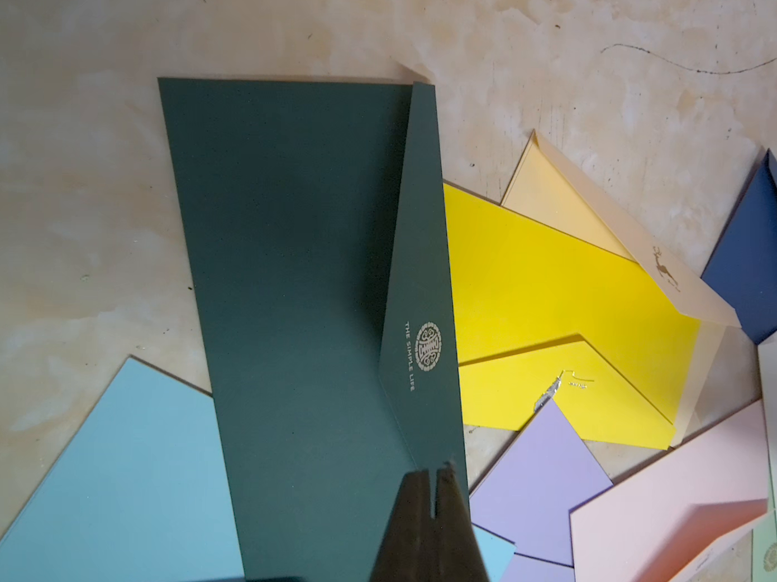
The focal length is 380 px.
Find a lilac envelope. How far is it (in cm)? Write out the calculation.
Pixel: (548, 475)
Endpoints: (512, 541), (586, 447)
Apparent size = sqrt((586 - 512)^2 + (541 - 447)^2) = 120 px
Physical size ≈ 7.0 cm
Distance = focal length * physical size / apparent size = 380 * 7.0 / 120 = 22.2 cm
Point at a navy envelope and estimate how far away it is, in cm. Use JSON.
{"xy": [771, 271], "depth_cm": 30.3}
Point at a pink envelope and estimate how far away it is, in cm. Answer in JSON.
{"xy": [674, 515], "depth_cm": 28.5}
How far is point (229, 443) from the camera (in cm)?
15.6
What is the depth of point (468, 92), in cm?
18.4
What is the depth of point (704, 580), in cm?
31.1
